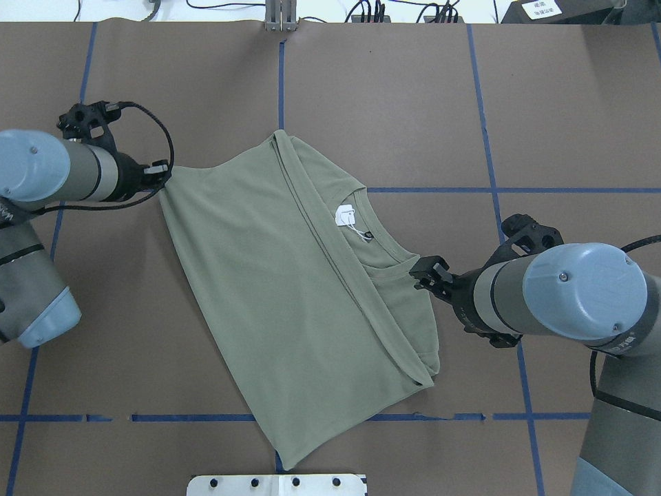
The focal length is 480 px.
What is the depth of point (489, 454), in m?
0.740
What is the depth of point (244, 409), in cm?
76.2
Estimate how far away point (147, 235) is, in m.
0.863
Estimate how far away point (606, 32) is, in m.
1.037
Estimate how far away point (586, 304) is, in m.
0.365
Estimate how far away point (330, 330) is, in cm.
79.8
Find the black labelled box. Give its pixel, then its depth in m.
(533, 12), 1.098 m
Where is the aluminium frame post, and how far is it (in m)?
(280, 15), 0.991 m
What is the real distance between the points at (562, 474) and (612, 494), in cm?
39.6
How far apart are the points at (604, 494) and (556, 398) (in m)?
0.405
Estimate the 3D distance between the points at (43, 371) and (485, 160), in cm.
87.2
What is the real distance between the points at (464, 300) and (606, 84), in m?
0.751
